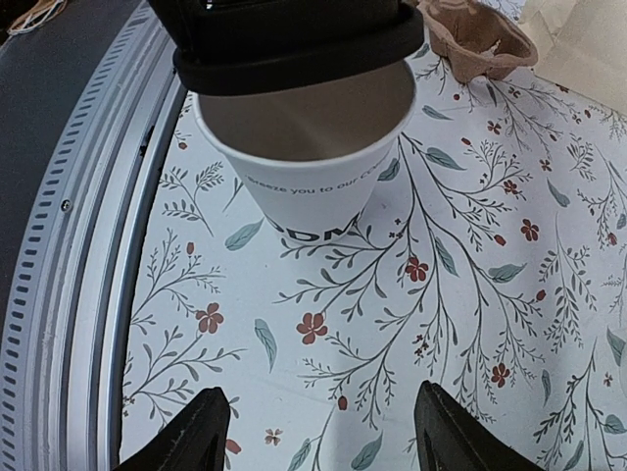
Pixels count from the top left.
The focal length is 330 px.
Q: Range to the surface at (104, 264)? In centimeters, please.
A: 20.9
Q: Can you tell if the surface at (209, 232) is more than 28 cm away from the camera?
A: No
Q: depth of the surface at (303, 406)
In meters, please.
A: 0.174
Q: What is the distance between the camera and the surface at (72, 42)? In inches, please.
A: 13.0
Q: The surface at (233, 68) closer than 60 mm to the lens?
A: No
